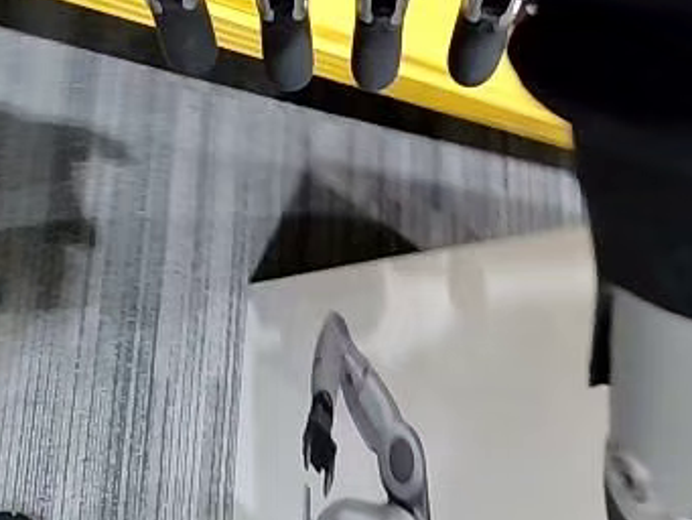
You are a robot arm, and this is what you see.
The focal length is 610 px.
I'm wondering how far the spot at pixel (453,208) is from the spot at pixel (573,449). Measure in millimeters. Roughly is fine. 533 mm
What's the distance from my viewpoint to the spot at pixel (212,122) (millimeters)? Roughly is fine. 652 mm
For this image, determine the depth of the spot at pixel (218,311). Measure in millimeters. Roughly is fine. 634 mm
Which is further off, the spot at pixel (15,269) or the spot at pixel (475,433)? The spot at pixel (15,269)
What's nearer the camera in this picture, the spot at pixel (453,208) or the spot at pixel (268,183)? The spot at pixel (268,183)
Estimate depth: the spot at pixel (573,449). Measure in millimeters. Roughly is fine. 279 mm
